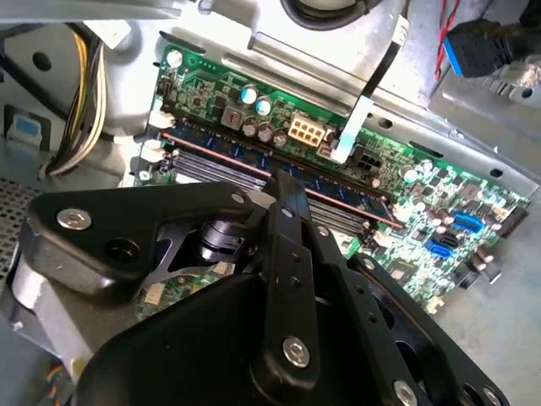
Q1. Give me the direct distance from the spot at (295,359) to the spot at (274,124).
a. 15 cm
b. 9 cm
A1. a.

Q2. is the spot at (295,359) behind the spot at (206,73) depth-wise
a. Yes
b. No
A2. b.

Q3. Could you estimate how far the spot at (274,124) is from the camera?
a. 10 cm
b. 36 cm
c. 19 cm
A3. c.

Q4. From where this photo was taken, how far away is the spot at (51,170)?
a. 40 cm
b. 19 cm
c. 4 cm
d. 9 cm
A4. b.

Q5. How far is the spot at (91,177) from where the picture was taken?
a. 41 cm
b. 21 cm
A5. b.

